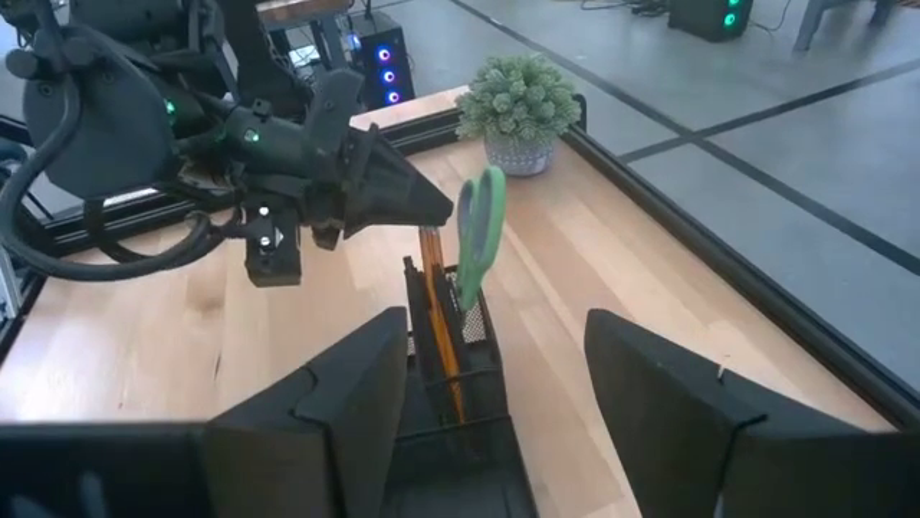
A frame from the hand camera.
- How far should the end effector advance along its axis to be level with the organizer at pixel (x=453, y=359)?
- 201 mm
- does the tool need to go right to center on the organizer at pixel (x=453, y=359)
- no
